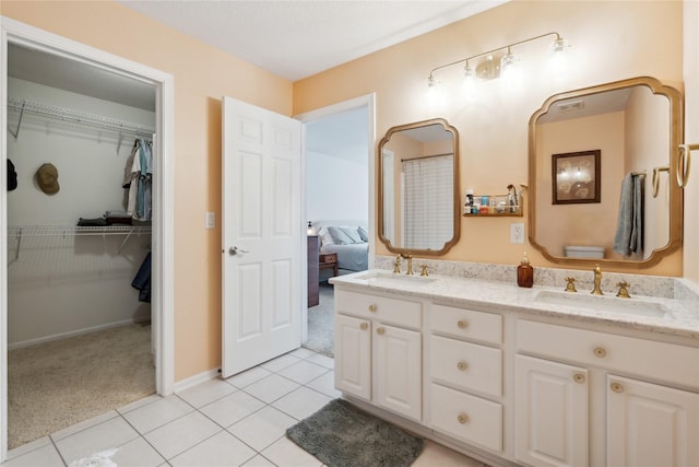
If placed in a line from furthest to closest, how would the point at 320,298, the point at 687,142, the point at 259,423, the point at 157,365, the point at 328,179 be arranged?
the point at 328,179 → the point at 320,298 → the point at 157,365 → the point at 259,423 → the point at 687,142

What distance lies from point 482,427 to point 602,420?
0.48 meters

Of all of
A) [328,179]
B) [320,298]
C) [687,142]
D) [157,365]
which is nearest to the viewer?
[687,142]

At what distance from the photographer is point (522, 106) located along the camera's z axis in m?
1.91

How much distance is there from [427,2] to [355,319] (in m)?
1.98

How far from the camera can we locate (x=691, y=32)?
1.40 meters

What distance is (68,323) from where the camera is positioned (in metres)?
3.25

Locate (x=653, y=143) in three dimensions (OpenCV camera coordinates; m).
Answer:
(1.46, -0.43, 1.57)

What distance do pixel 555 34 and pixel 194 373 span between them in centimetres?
315

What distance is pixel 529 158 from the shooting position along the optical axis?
6.19ft

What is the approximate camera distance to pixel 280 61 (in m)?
2.71

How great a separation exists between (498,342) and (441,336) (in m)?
0.27

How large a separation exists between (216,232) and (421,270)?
1.56 metres

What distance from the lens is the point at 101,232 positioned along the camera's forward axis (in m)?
3.32

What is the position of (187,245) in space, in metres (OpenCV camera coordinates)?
(-1.16, 0.09, 2.34)

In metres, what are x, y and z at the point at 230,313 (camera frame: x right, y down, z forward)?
(-0.89, 0.60, 2.46)

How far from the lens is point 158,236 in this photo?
2.24 metres

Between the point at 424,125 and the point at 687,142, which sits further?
the point at 424,125

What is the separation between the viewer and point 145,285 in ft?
11.3

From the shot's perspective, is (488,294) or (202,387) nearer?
(488,294)

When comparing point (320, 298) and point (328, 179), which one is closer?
point (320, 298)

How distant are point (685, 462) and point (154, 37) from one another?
11.1ft

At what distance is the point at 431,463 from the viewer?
1.60 metres
